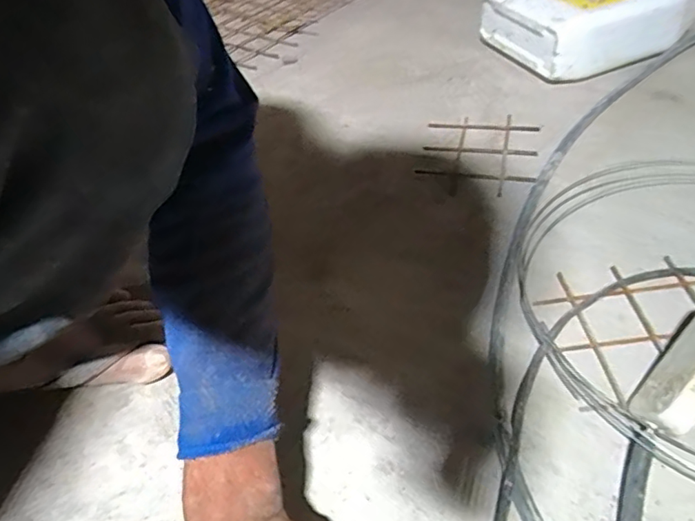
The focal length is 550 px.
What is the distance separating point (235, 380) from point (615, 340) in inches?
13.13

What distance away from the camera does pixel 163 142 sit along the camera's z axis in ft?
0.749

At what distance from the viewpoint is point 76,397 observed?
19.28 inches

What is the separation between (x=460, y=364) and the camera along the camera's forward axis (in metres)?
0.489

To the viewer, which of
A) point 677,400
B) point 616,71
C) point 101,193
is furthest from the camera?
point 616,71

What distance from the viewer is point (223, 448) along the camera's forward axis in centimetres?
32.1

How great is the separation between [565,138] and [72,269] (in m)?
0.594

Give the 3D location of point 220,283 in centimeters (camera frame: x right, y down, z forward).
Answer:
(-7.6, 1.4, 33.3)

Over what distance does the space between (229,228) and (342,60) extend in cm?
77.5

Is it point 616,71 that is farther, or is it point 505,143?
point 616,71

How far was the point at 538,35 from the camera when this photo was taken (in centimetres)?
76.8

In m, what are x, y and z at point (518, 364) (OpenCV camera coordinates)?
(0.142, 0.086, 0.458)

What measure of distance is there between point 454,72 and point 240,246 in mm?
629

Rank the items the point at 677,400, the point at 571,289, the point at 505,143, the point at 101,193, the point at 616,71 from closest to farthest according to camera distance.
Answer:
the point at 101,193 < the point at 677,400 < the point at 571,289 < the point at 505,143 < the point at 616,71

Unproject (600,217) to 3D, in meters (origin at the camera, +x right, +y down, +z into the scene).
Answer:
(0.273, -0.046, 0.593)

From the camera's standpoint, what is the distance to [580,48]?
0.751m

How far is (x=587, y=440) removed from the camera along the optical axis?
0.422 m

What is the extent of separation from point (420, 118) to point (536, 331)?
39.9 cm

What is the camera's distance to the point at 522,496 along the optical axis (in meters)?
0.372

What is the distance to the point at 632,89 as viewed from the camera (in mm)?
716

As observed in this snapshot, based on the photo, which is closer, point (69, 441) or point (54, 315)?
point (54, 315)

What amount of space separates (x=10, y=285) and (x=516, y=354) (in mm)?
375

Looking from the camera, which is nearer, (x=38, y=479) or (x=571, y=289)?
(x=38, y=479)
